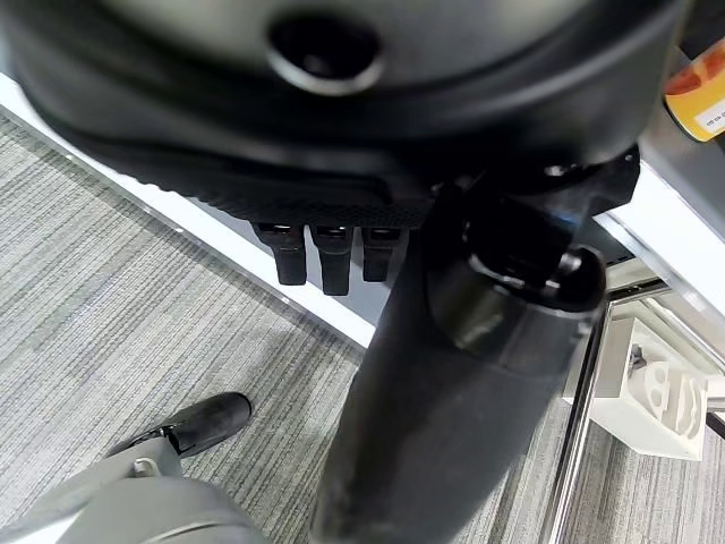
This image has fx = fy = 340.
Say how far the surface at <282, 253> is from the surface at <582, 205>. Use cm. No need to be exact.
11 cm.
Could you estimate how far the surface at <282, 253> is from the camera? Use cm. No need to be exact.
14 cm.
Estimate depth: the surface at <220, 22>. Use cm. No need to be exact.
4 cm.
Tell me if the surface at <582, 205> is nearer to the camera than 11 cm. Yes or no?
Yes.
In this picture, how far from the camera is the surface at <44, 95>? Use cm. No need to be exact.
5 cm.
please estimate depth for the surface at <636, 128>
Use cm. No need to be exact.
6 cm.
